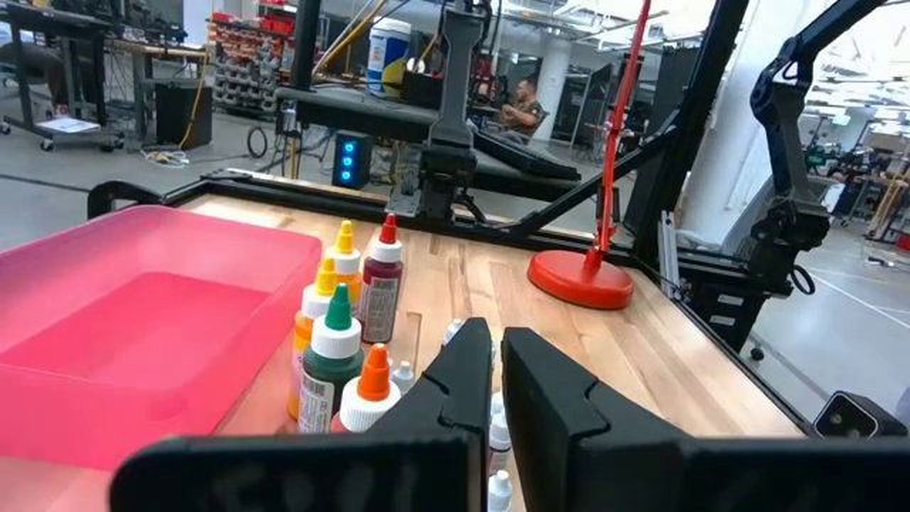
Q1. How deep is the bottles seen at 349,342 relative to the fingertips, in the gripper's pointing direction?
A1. 13.3 cm.

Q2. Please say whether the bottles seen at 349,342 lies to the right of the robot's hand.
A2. Nope.

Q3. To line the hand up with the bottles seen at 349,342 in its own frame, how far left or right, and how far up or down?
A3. 7.3 cm to the left, then 7.8 cm down.

